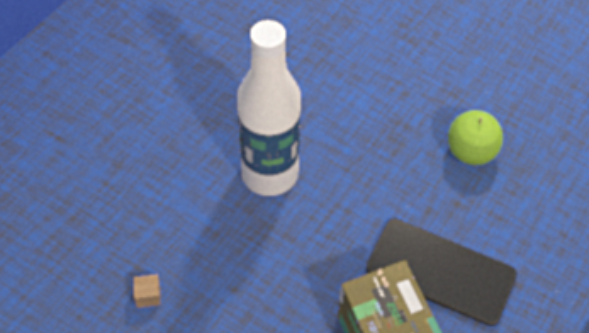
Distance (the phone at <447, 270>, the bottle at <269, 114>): 24.7 cm.
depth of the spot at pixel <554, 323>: 98.8 cm.
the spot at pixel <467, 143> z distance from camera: 104.9 cm.
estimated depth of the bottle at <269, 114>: 94.5 cm.
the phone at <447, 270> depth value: 101.0 cm.
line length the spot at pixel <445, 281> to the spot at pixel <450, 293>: 1.4 cm.
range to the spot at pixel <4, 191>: 106.8 cm.
